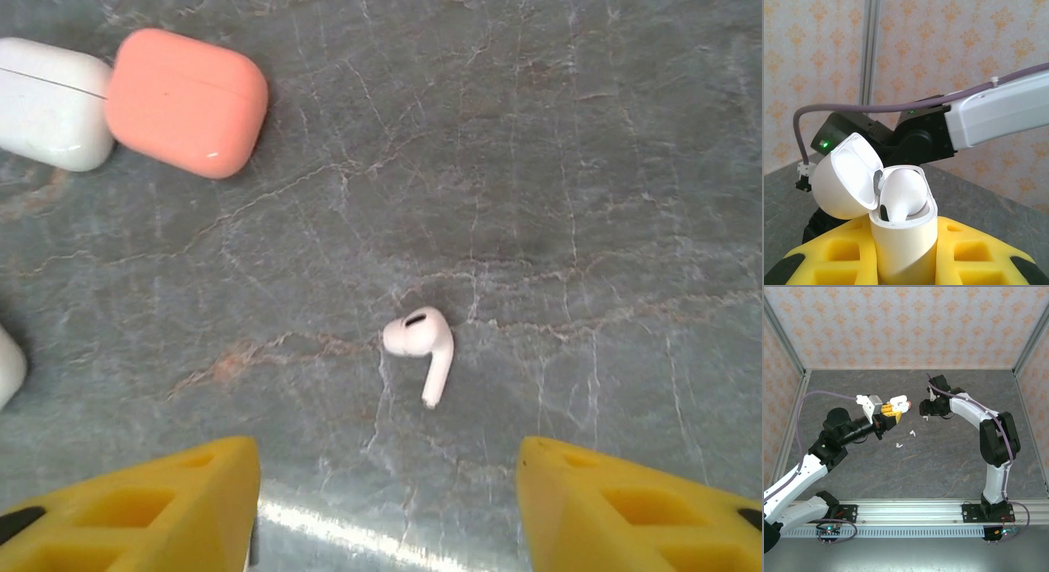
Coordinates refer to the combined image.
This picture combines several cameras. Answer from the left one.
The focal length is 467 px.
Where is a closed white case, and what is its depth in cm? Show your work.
Position in the image: (48, 102)
Edge pixels: (56, 48), (56, 166)
Span in the image = 166 - 48 = 118 px
True span ≈ 4.4 cm
Distance from the camera = focal length × true span / span in the image = 467 × 4.4 / 118 = 17.4 cm
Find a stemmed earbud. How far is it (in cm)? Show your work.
Position in the image: (419, 348)
Edge pixels: (403, 317), (447, 377)
Span in the image = √((447 - 403)² + (377 - 317)²) = 74 px
True span ≈ 2.5 cm
Distance from the camera = focal length × true span / span in the image = 467 × 2.5 / 74 = 15.8 cm
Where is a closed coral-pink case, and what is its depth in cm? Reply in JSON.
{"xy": [185, 102], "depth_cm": 15.9}
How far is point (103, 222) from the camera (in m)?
0.193
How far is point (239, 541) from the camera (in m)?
0.083
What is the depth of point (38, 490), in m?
0.202
